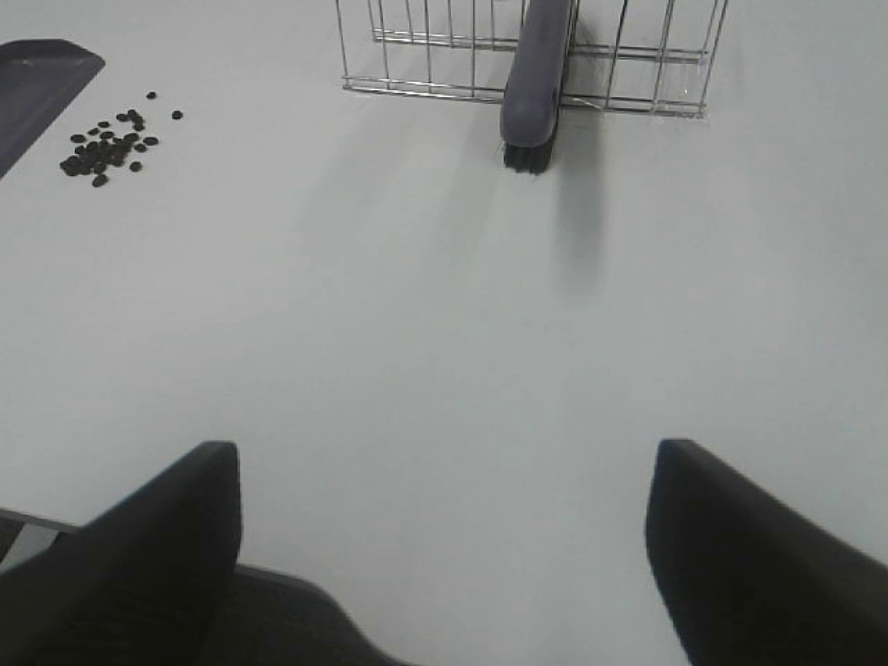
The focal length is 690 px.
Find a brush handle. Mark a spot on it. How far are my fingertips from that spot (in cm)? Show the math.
Where the fingertips would meet: pixel (445, 489), depth ≈ 12.0 cm
Brush handle: pixel (529, 117), depth ≈ 34.3 cm
Forward = object depth - fingertip depth = 34.3 - 12.0 = 22.3 cm
Right of the fingertips ≈ 4.2 cm
Down from the fingertips ≈ -12.6 cm
Total distance = √(forward² + right² + down²) = √(22.3² + 4.2² + (-12.6)²) = 26.0 cm
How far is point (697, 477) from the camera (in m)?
0.101
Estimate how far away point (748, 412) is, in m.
0.387
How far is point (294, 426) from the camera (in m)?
0.392
